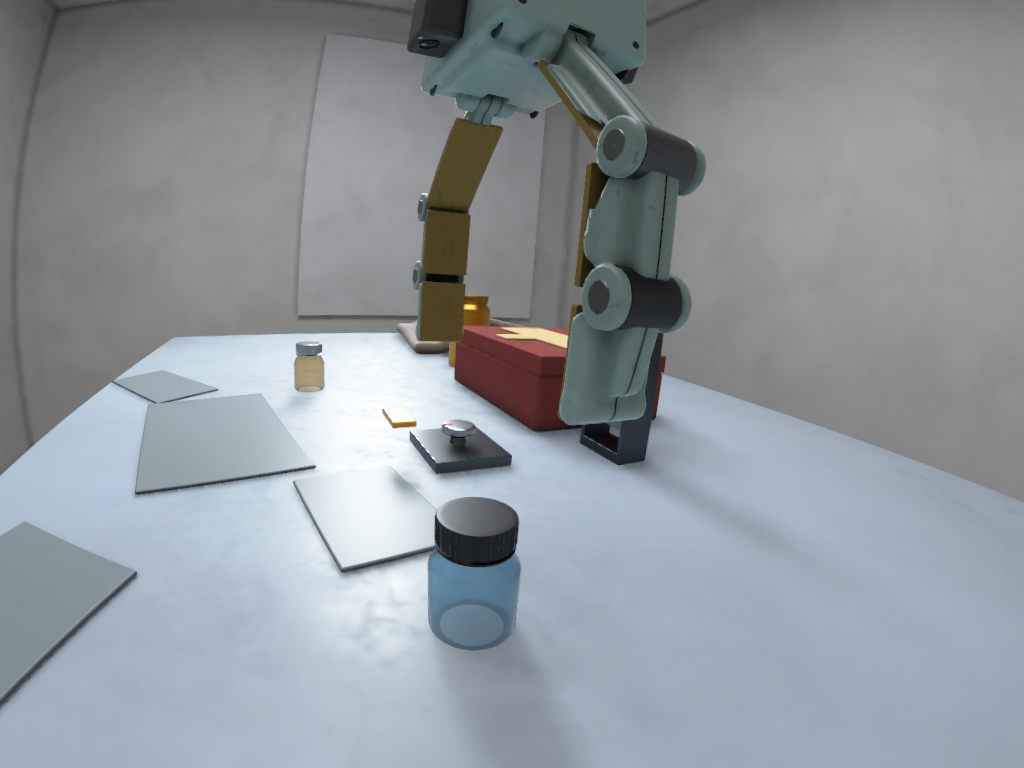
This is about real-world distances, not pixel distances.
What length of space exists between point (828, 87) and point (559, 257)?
6.401 feet

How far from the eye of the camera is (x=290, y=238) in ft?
7.27

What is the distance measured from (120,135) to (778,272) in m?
3.21

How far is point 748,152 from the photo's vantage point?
5.554 ft

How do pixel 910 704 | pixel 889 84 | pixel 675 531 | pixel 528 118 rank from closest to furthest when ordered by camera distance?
pixel 910 704 < pixel 675 531 < pixel 889 84 < pixel 528 118

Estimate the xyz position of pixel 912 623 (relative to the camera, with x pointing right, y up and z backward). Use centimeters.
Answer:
(34.2, -20.4, -26.3)

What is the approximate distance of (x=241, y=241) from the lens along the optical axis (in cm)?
209.7

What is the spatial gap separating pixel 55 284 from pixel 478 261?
246.9 centimetres

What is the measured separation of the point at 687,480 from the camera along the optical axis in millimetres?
572

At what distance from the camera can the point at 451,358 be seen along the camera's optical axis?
1.15 metres

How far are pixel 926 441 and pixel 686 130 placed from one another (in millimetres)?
1747

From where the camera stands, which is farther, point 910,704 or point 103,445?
point 103,445

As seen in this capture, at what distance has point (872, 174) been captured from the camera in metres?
1.22

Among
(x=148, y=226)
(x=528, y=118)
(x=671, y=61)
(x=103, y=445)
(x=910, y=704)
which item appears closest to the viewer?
(x=910, y=704)

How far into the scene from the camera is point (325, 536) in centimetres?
37.7

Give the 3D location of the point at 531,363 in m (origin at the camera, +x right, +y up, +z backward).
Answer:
(0.030, 0.031, -0.716)

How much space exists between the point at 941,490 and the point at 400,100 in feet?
9.13

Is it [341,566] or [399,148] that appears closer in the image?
[341,566]

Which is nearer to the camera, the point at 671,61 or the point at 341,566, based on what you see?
the point at 341,566

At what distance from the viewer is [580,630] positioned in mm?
299

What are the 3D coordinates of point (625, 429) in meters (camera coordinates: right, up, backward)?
(0.147, -0.059, -0.600)

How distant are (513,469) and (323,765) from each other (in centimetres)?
42.7

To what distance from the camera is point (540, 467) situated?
58.9 cm
